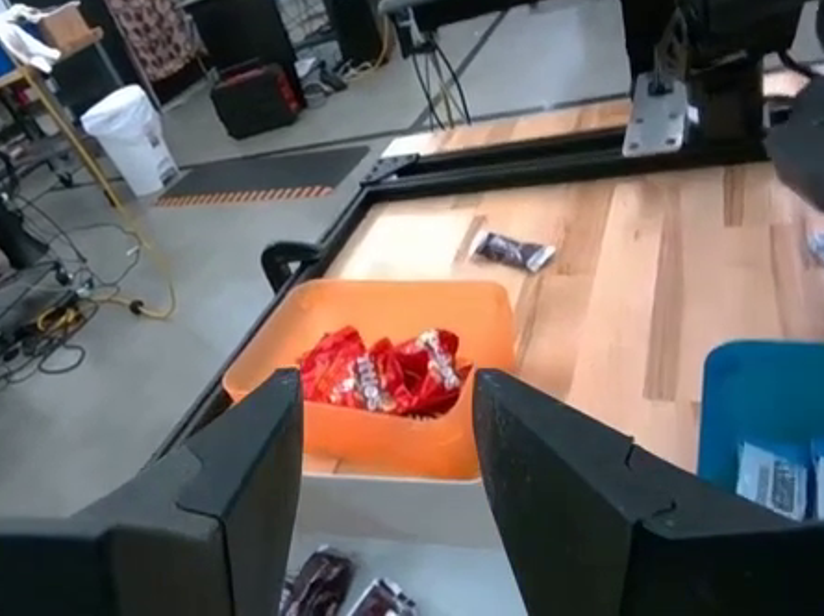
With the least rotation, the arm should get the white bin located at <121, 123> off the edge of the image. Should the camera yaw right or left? Right
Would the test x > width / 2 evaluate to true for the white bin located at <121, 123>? No
